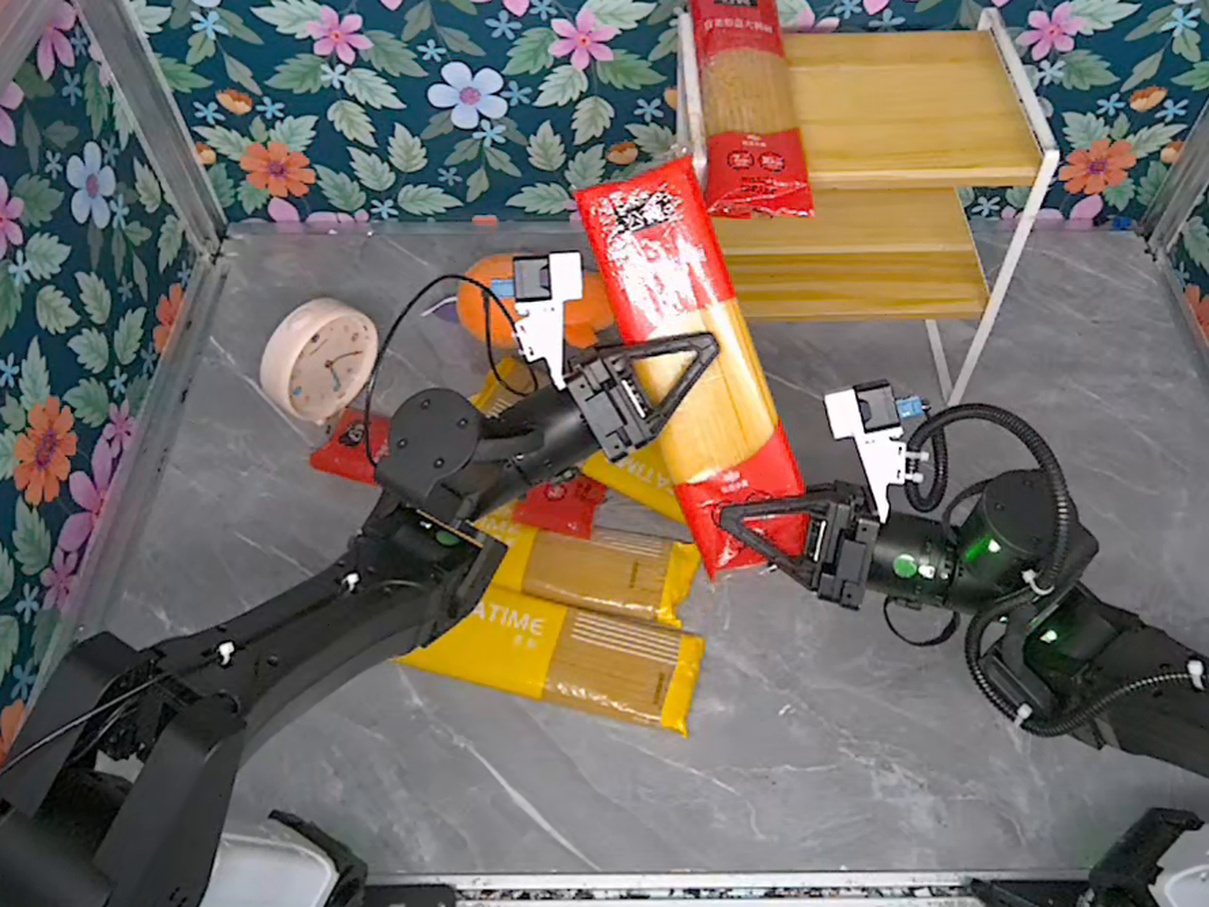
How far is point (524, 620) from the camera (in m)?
0.896
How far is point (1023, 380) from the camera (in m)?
1.095
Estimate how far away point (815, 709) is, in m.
0.871
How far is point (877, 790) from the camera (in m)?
0.828
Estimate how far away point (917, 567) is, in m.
0.657
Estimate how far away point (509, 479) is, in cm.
66.1
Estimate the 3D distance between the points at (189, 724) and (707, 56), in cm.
64.3
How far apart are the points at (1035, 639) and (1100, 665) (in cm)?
4.7
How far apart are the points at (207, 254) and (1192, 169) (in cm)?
120.5
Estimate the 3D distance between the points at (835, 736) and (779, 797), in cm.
7.1
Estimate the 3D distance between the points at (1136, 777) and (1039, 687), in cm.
31.4
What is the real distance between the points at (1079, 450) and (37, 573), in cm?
103.9
